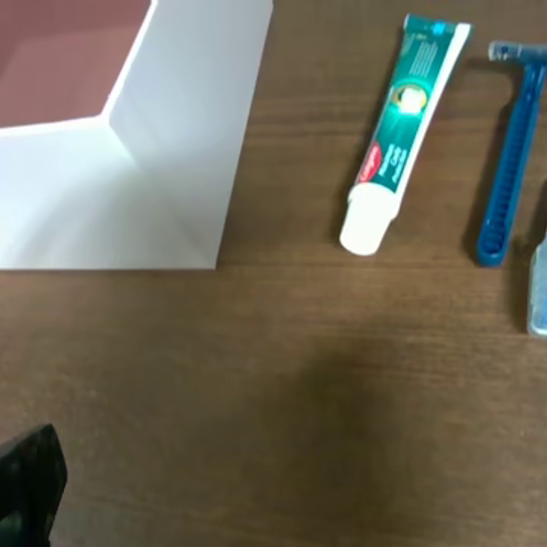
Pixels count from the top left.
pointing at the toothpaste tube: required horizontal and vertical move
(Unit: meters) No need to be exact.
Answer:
Lining the jaws up with the toothpaste tube requires a translation of 0.07 metres to the right and 0.07 metres up.
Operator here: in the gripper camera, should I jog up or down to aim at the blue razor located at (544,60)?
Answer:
In the gripper's camera frame, the direction toward the blue razor located at (544,60) is up.
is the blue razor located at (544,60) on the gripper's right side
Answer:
yes
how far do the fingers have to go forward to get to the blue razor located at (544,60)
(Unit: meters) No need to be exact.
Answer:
Looking down the gripper's axis, the fingertips are behind the blue razor located at (544,60) by 0.17 metres.
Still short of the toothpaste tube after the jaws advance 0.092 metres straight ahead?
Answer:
yes
